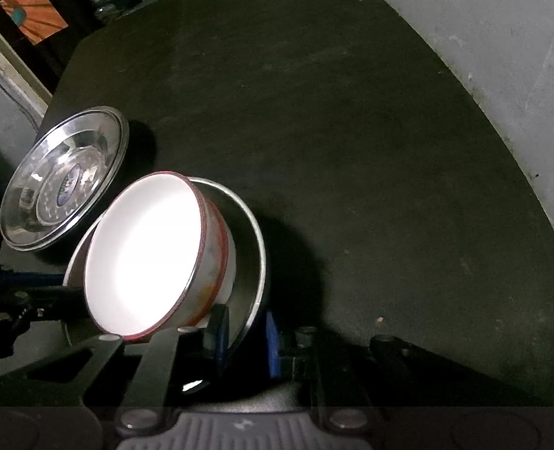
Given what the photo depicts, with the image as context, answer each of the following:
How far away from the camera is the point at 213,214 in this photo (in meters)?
0.15

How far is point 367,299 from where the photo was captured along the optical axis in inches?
7.72

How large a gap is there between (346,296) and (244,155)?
139 mm

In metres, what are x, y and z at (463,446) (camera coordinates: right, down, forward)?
(0.031, 0.036, 0.044)

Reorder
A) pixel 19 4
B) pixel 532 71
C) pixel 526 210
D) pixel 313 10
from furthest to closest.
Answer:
pixel 19 4
pixel 313 10
pixel 526 210
pixel 532 71

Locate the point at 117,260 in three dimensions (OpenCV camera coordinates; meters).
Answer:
(-0.083, 0.018, 0.172)

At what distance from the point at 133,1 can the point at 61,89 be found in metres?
1.40

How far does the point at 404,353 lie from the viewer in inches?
3.20

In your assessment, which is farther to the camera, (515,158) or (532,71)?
(515,158)

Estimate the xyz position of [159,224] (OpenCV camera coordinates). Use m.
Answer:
(-0.059, -0.001, 0.174)

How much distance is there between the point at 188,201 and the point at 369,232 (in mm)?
112

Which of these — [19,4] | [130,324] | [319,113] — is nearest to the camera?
[130,324]

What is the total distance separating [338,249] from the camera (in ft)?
0.71

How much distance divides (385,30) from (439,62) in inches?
3.04

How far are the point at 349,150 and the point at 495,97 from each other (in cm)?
12.7

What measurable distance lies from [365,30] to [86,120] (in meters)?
0.31

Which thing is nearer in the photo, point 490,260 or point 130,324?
point 130,324

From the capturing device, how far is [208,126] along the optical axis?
1.004 ft

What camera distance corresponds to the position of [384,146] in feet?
0.81

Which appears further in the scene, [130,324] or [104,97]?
[104,97]

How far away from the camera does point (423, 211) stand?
21.4 cm

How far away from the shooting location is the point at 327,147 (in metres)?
0.26

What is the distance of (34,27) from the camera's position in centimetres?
130.3
